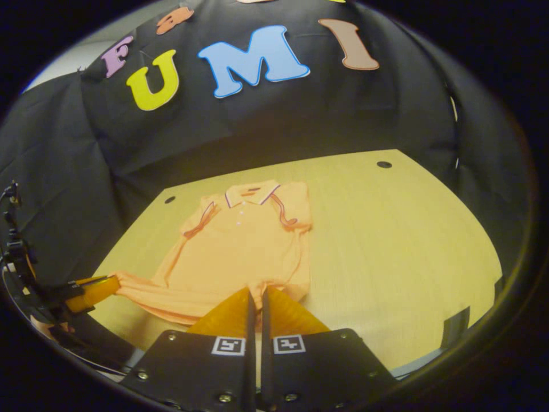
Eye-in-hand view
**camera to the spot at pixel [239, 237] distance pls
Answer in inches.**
15.9 in

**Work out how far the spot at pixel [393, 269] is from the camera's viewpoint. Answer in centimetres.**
25.0 cm

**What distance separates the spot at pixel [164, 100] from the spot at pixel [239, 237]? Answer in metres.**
0.686 m

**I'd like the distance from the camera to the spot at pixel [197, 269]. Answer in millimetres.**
339 mm

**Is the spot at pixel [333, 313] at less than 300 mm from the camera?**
yes

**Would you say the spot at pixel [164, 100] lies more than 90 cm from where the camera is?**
no

